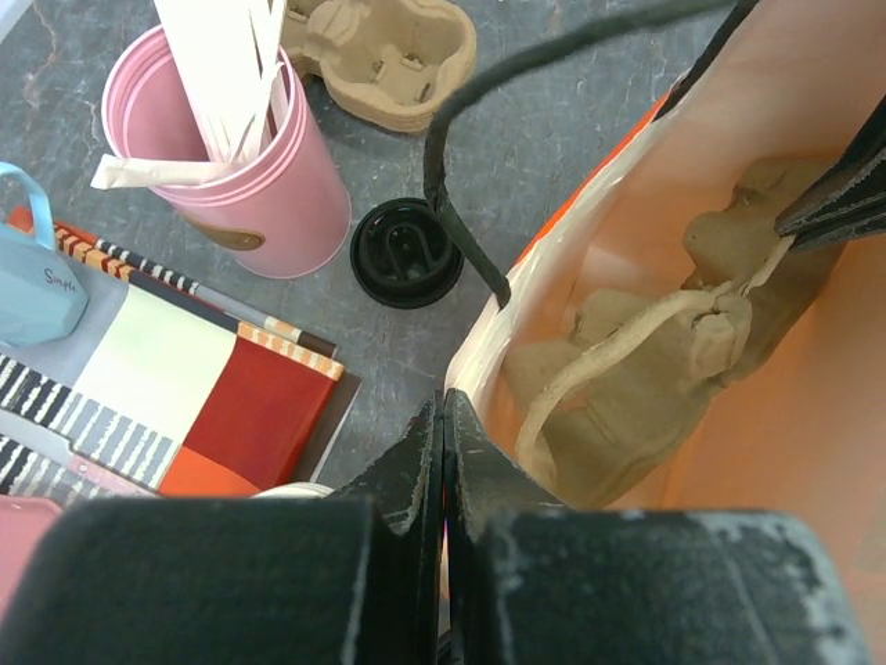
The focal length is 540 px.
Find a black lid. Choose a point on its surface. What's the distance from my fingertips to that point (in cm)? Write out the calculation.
Where the fingertips would meet: pixel (444, 402), depth ≈ 14.9 cm
Black lid: pixel (407, 263), depth ≈ 41.2 cm
Ahead = object depth - fingertip depth = 41.2 - 14.9 = 26.3 cm
Right of the fingertips ≈ -3.1 cm
Down from the fingertips ≈ -7.2 cm
Straight-line distance = sqrt(ahead^2 + right^2 + down^2) = sqrt(26.3^2 + (-3.1)^2 + (-7.2)^2) = 27.4 cm
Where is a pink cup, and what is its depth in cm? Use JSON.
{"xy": [281, 211], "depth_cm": 33.0}
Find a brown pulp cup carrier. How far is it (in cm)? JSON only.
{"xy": [389, 58], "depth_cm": 44.3}
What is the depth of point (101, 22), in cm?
47.8
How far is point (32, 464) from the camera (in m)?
0.396
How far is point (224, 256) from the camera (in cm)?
43.2
